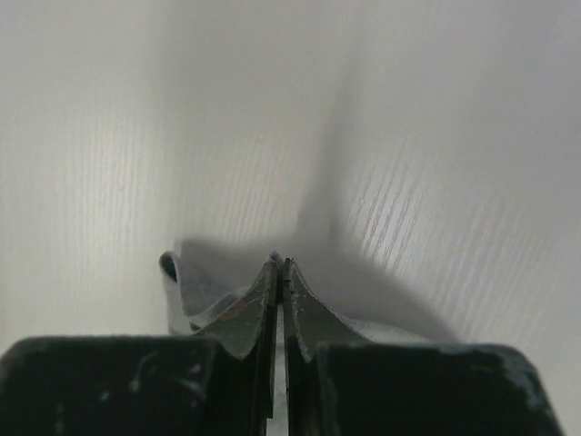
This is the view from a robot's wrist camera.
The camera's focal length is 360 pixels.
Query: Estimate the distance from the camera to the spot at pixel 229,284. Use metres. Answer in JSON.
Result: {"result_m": 0.195}
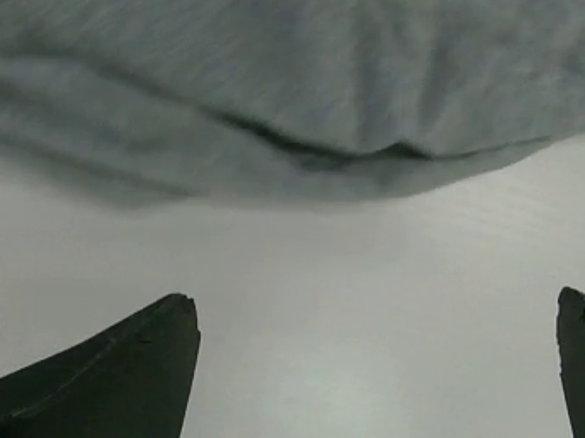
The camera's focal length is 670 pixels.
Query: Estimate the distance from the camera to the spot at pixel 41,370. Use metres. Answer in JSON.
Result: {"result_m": 0.102}
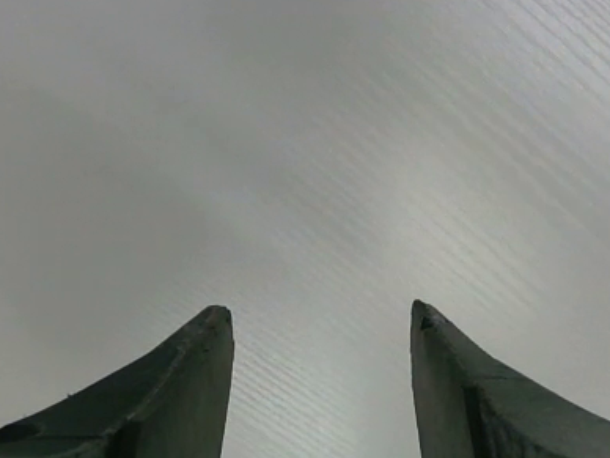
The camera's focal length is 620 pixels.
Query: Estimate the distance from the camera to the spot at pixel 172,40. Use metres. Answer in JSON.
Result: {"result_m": 0.225}
